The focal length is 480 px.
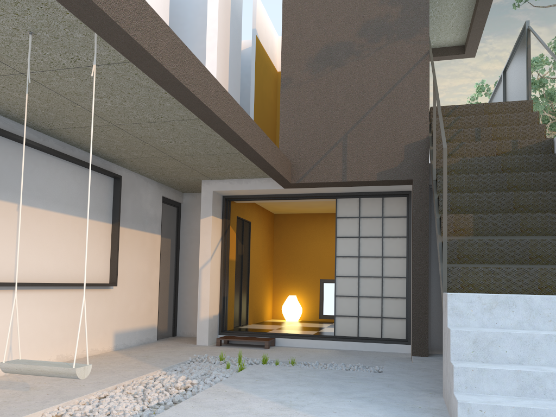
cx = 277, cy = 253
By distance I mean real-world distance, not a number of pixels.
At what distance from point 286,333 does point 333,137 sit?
2656mm

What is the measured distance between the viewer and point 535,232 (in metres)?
3.75

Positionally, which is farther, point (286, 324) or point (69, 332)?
point (286, 324)

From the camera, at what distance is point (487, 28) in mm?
16860

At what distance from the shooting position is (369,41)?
18.6 feet

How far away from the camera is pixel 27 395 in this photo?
3.40 meters

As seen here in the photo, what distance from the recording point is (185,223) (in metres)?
7.33

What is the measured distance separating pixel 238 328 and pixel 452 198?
4.08 metres

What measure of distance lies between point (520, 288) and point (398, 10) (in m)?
3.85

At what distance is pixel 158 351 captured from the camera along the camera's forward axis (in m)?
5.67

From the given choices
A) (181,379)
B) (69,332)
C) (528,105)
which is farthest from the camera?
(528,105)

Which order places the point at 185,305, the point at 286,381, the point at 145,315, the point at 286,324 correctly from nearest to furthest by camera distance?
the point at 286,381
the point at 145,315
the point at 185,305
the point at 286,324

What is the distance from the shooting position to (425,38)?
549 centimetres

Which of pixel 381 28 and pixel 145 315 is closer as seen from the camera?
pixel 381 28

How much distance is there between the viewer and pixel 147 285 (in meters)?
6.35

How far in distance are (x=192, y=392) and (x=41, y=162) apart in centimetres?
256

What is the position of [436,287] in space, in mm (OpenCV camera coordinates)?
(1878, 400, 5689)

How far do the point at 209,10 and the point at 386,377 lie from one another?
17.7ft

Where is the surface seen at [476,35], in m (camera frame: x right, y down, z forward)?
(3.35, -3.68, 8.07)

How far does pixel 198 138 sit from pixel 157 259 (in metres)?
2.54

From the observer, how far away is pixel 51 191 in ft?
15.0

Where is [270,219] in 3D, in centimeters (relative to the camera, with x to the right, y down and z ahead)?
(-14, -66, 917)

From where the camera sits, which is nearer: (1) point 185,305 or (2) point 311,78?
(2) point 311,78
